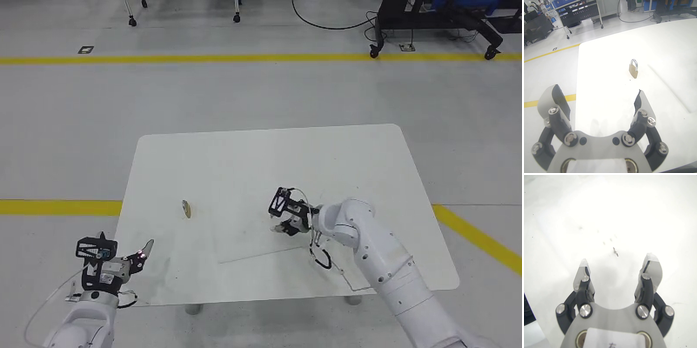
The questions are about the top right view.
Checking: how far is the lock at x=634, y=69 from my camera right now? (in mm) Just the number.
260
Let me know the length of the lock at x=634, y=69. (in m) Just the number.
0.064
